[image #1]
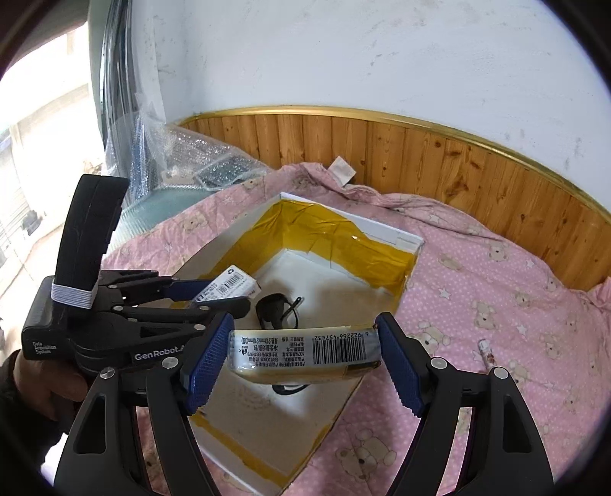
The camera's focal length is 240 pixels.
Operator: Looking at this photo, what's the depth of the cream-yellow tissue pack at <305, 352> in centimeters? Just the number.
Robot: 10.1
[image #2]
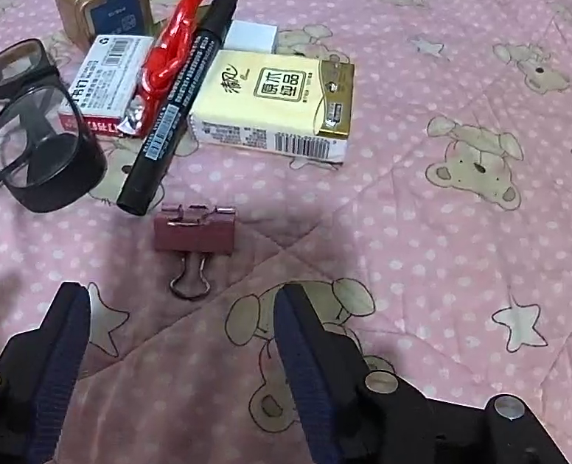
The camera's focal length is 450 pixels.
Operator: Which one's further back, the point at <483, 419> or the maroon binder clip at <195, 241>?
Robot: maroon binder clip at <195, 241>
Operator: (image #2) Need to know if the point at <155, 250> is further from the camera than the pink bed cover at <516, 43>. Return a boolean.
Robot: False
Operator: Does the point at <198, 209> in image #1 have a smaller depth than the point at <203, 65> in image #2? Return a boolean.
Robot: False
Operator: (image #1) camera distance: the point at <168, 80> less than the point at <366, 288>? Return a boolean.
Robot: False
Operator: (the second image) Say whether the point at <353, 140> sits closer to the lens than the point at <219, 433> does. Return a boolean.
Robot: False
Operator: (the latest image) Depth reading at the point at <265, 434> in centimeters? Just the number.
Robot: 14.5
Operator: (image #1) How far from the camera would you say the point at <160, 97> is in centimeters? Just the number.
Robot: 64.5
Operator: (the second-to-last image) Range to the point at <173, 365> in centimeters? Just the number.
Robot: 7.0
